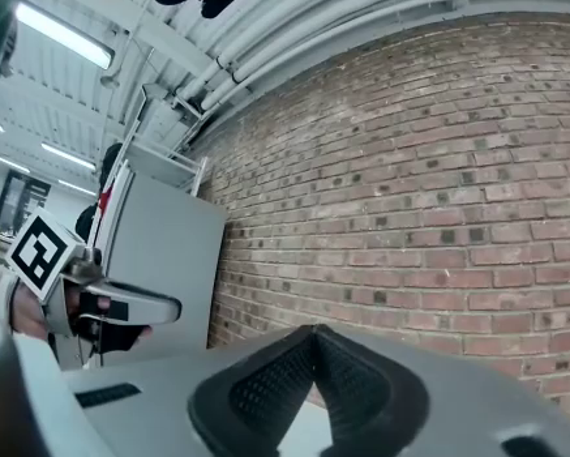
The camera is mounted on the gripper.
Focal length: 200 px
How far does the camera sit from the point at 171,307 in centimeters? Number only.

19.1

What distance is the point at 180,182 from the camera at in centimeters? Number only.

170.6

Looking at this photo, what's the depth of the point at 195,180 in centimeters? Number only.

148.1

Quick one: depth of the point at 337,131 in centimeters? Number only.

80.6

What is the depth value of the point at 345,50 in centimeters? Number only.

96.5

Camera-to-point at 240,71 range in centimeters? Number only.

119.6

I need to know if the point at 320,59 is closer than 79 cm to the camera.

No

